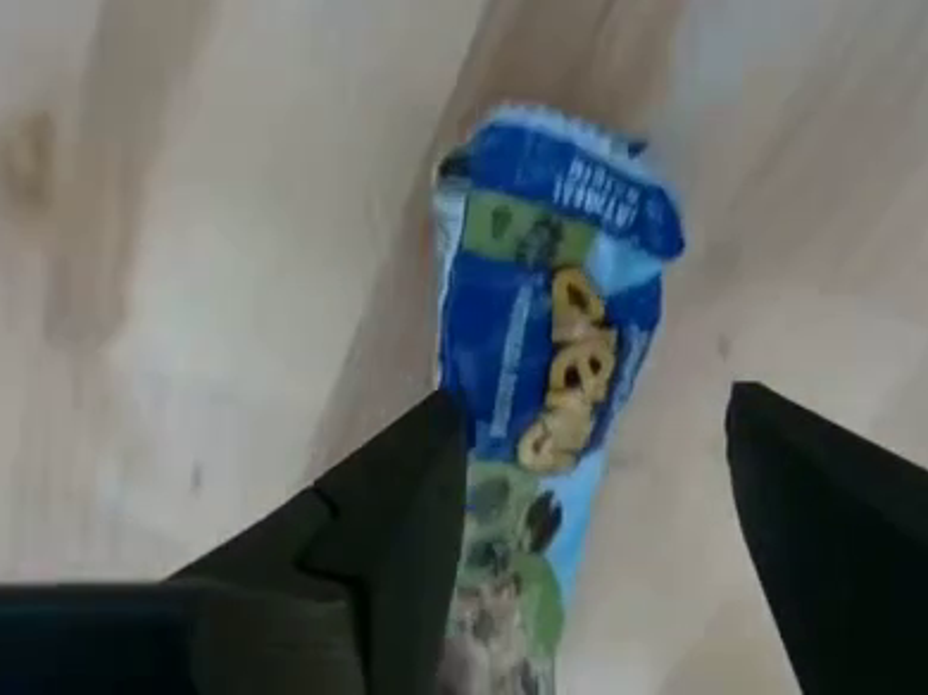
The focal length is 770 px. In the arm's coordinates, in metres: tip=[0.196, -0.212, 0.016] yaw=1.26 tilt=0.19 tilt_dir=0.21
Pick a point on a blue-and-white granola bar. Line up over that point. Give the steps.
Blue-and-white granola bar: at (557, 327)
Going straight down, the gripper lands at: (592, 408)
Gap right in the image ≈ -0.004 m
Gap up in the image ≈ 0.013 m
Image right, in the arm's axes = (cos(yaw), sin(yaw)) = (cos(1.26), sin(1.26)) = (0.306, 0.952)
Image up, in the arm's axes = (-sin(yaw), cos(yaw)) = (-0.952, 0.306)
Move = gap right · image right + gap up · image up = -0.004 · (0.306, 0.952) + 0.013 · (-0.952, 0.306) = (-0.014, 0.000) m
Goal = tip + move = (0.196, -0.212) + (-0.014, 0.000) = (0.182, -0.212) m
Distance to move = √((-0.014)² + 0.000²) = 0.014 m
Lined up already (within 0.02 m)? 0.014 < 0.02, so yes
